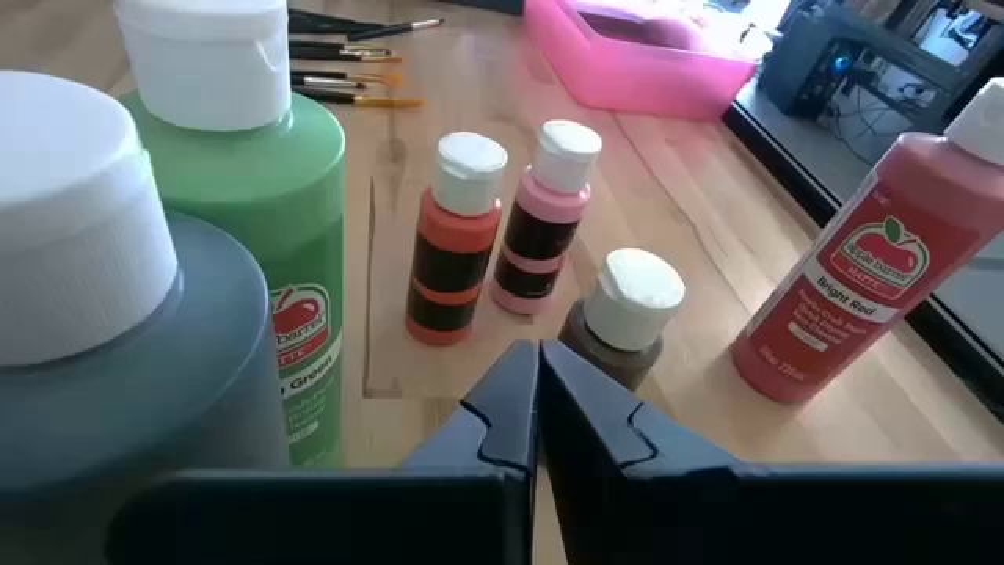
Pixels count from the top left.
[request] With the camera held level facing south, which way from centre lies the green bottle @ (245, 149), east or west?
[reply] east
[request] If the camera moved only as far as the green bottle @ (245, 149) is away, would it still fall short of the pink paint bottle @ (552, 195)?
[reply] yes
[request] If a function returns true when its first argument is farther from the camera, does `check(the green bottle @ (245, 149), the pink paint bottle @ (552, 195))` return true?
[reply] no
